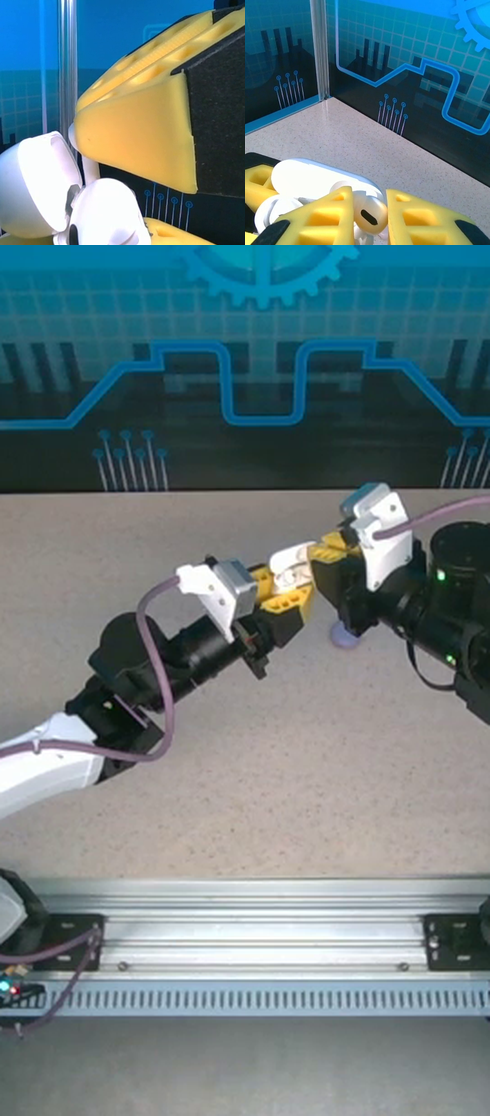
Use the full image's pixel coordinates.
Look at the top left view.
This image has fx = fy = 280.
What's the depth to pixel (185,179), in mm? 80 mm.
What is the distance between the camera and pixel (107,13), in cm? It's roughly 72.4 cm from the lens.
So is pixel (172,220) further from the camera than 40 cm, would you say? yes
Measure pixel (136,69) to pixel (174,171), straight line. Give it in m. 0.042 m
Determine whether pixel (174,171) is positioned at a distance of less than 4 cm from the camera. no
